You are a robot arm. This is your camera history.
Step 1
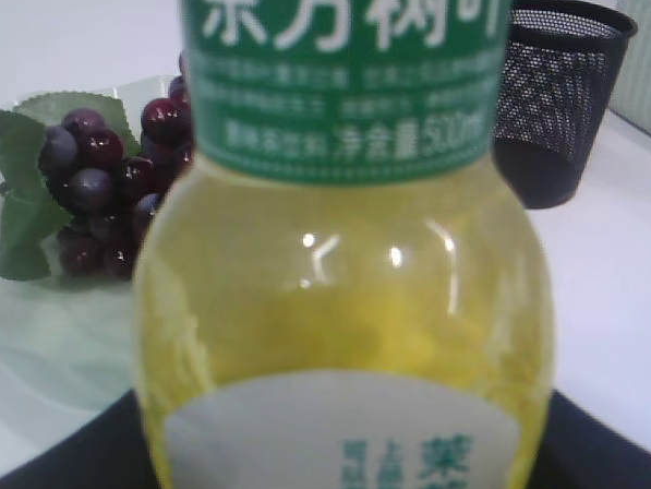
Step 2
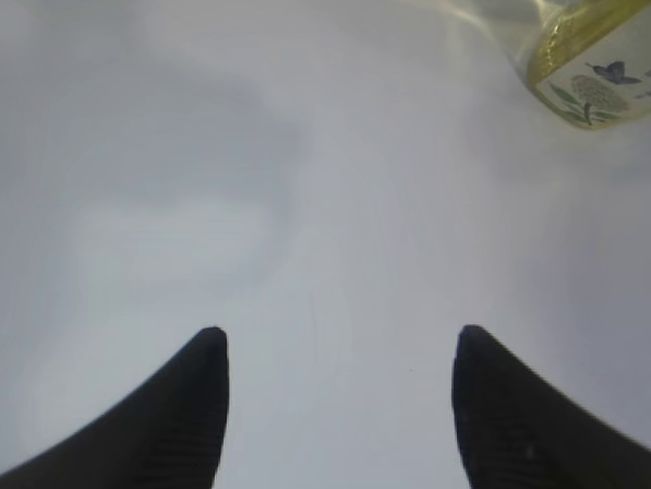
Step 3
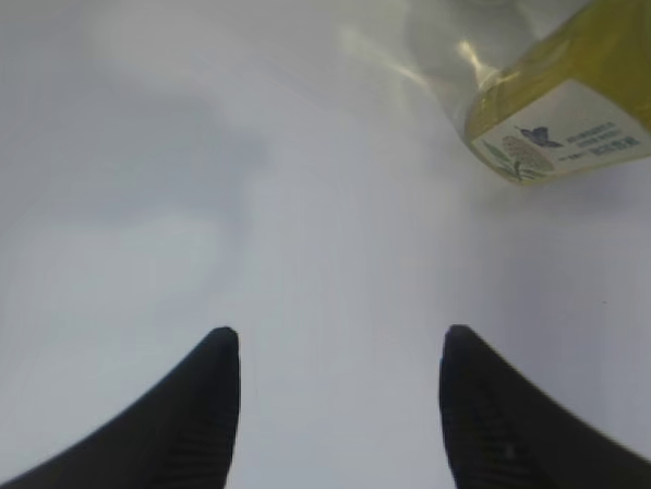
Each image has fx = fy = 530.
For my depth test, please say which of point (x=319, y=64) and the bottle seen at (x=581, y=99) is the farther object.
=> point (x=319, y=64)
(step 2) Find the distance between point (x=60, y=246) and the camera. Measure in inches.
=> 11.9 inches
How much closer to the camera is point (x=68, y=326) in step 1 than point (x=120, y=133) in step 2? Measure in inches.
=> 2.5 inches
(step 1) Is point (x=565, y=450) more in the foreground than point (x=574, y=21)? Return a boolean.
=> true
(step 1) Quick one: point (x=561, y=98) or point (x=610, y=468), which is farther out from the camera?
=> point (x=561, y=98)
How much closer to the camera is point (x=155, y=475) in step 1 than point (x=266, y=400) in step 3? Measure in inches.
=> 9.2 inches
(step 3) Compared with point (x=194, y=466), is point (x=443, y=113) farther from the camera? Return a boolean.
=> true
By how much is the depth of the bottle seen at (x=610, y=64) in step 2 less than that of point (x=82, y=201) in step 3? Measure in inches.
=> 2.9 inches
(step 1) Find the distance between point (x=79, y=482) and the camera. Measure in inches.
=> 2.6 inches
